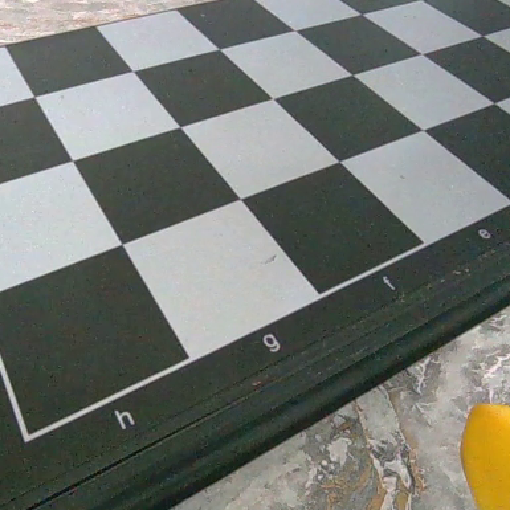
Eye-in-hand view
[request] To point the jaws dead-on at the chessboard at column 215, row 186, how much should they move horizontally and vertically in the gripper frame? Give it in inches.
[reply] You'd go 0.1 inches right and 0.7 inches up.
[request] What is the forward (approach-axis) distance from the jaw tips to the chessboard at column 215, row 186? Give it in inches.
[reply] Around 3.4 inches forward.
